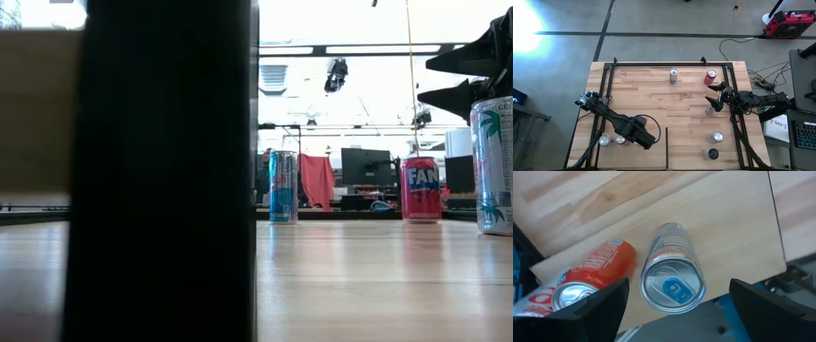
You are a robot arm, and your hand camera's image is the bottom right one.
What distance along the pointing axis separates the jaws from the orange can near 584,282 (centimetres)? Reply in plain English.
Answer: The remaining forward travel before the fingers are even with the orange can near 584,282 is 1.9 centimetres.
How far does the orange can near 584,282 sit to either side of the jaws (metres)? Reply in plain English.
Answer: The left-right offset of the orange can near 584,282 with respect to the end effector is 0.080 metres to the left.
